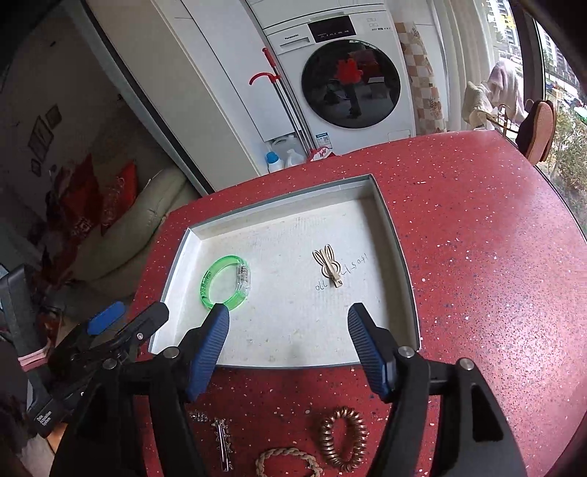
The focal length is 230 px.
**Question:** From this vantage point, how far off is the point at 397,323?
**Answer:** The depth is 7.0 inches.

**Question:** What's the z-distance of the point at 185,255 from the camera?
**Answer:** It's 13.0 inches away.

**Question:** Of the two, the point at 268,270 and the point at 174,119, which one is farther back?
**Answer:** My answer is the point at 174,119.

**Question:** Pick the farther one: the point at 357,98 or the point at 358,198.
**Answer:** The point at 357,98, by depth.

